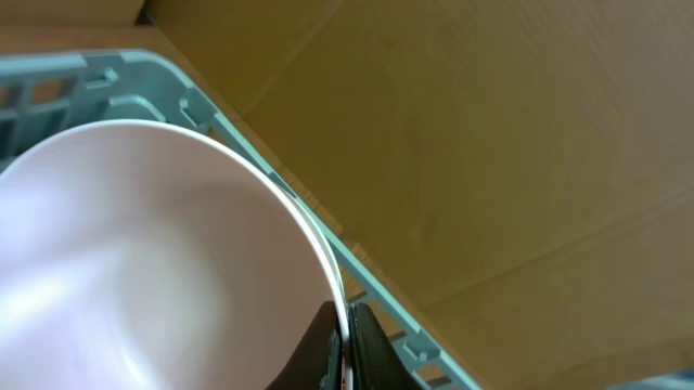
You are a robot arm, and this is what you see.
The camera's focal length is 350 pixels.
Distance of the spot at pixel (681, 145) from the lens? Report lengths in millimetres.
~333 millimetres

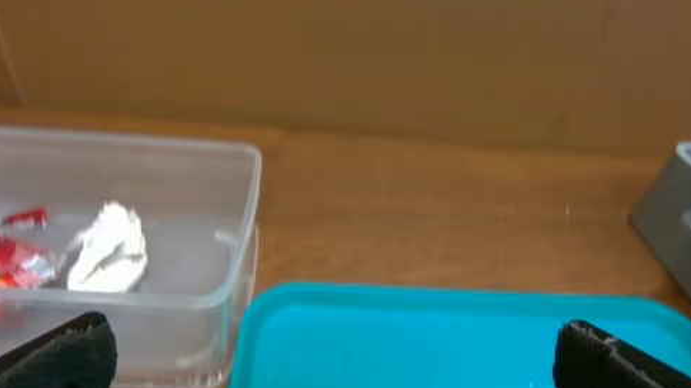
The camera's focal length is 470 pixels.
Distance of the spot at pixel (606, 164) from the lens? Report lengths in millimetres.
~674 millimetres

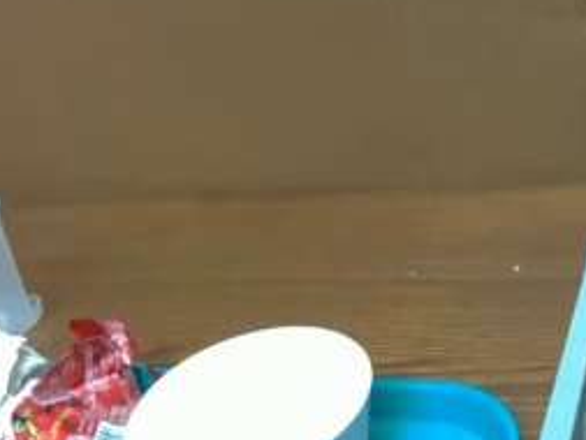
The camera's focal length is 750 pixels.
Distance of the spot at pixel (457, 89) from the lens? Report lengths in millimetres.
~625 millimetres

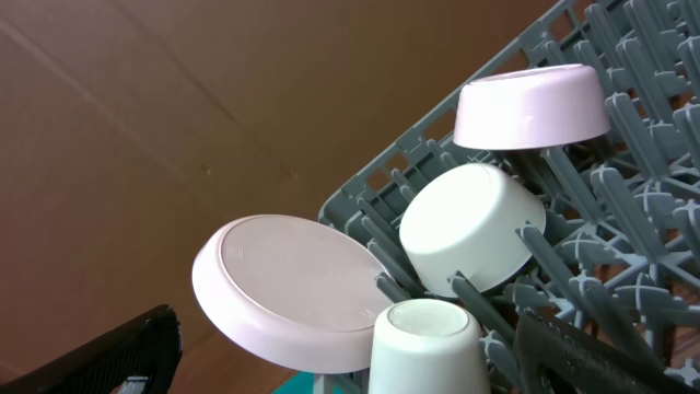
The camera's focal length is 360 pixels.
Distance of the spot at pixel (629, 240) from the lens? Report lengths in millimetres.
~224 millimetres

